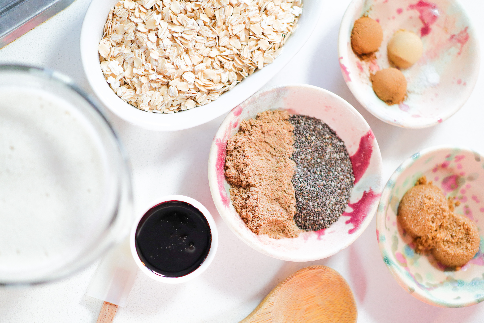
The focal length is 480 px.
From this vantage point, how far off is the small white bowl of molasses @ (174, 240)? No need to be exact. 33cm
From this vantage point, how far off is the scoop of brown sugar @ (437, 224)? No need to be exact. 35cm
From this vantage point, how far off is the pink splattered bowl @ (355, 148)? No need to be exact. 35cm
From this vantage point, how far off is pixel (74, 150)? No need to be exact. 25cm
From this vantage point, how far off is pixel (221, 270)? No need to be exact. 36cm
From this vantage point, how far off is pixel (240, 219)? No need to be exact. 33cm
